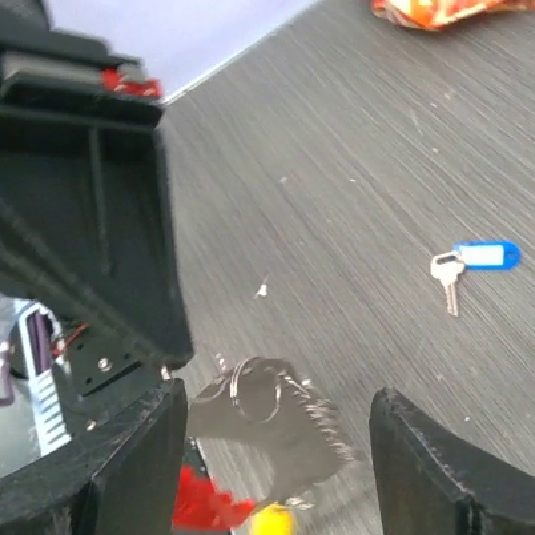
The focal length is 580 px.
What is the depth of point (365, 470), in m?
0.374
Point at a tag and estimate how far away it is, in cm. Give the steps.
Pixel: (487, 256)
Endpoints: (461, 255), (521, 255)
Apparent size = 521 − 461 = 60 px
Actual size ≈ 4.1 cm
Distance = focal length × actual size / apparent size = 580 × 4.1 / 60 = 39.6 cm
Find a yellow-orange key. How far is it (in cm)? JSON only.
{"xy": [272, 522], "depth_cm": 34.3}
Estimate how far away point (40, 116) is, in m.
0.171
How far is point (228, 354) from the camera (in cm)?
46.0
